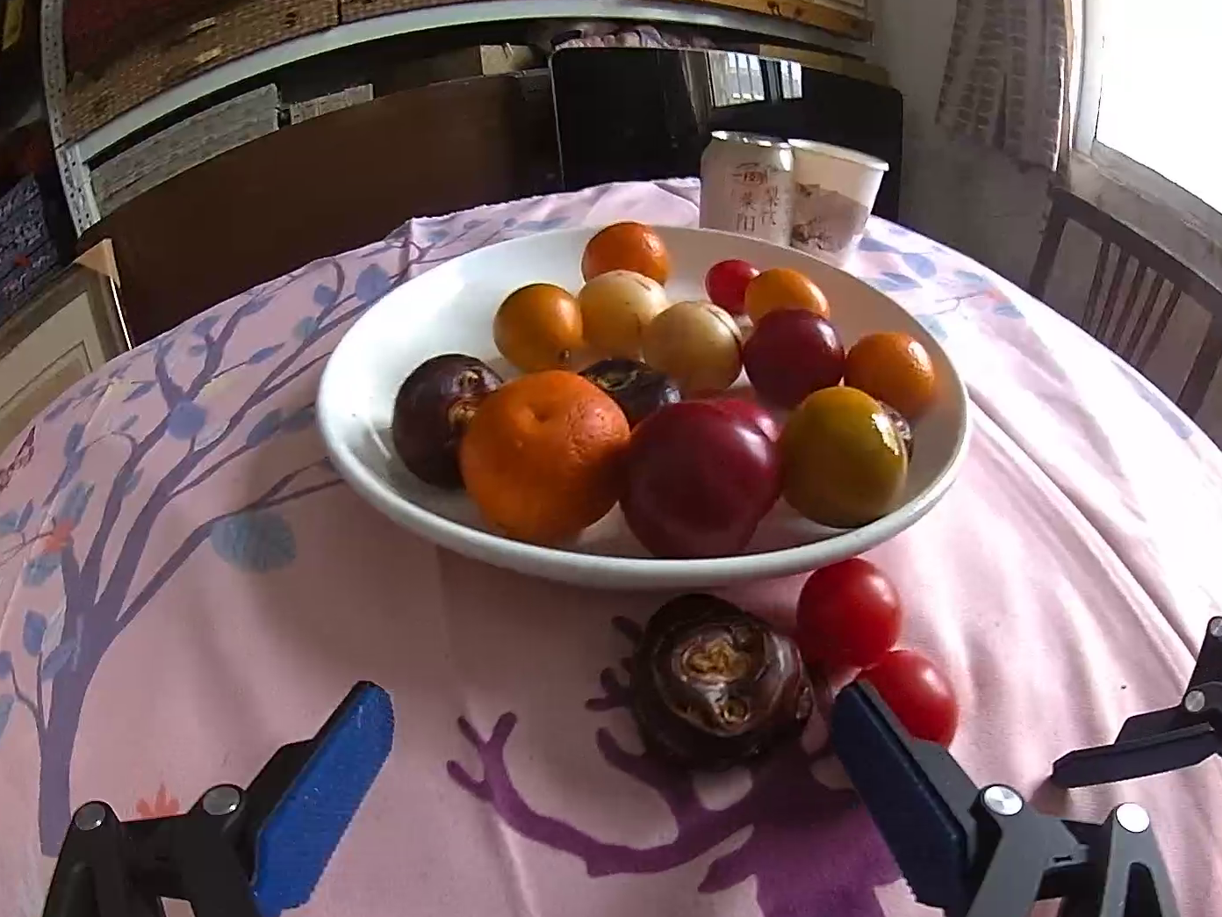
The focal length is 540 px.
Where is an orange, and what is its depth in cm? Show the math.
Pixel: (548, 440)
Endpoints: (476, 502), (619, 406)
Size in pixels = √((619 − 476)² + (502 − 406)²) = 172 px
Actual size ≈ 4.5 cm
Distance = focal length × actual size / size in pixels = 540 × 4.5 / 172 = 14.1 cm
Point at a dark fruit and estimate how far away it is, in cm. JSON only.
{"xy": [435, 404], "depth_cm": 15.1}
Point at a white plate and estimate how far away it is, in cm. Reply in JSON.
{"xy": [435, 313], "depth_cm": 23.7}
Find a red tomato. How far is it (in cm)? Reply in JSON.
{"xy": [904, 678], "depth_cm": 10.7}
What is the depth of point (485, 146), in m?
0.792
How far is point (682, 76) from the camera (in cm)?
179.8
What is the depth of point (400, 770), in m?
0.119
